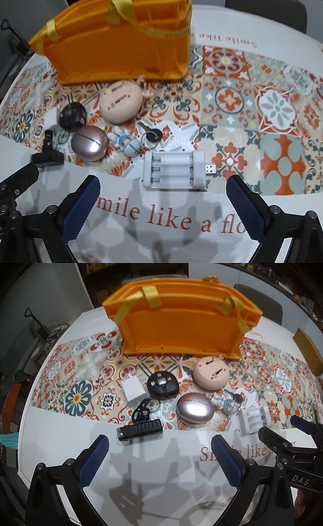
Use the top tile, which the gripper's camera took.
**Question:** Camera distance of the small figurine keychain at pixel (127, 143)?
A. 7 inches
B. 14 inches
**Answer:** A

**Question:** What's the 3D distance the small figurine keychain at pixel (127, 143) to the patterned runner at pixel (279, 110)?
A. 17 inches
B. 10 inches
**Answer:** B

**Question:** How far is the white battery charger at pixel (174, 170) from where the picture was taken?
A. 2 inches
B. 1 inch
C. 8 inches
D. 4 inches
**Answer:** C

